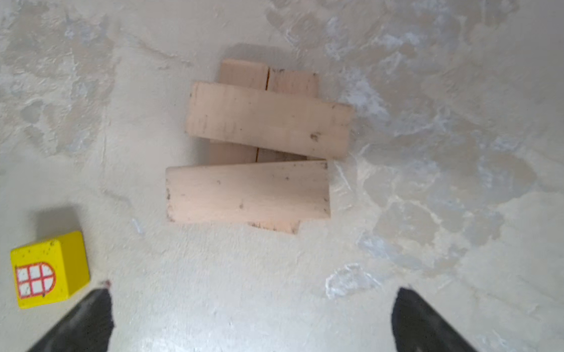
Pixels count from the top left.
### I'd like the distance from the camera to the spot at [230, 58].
6.5in

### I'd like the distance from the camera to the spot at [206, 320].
7.6in

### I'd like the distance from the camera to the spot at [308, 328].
7.5in

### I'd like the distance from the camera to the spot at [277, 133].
6.1in

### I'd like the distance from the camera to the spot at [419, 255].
7.3in

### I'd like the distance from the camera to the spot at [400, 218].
7.3in

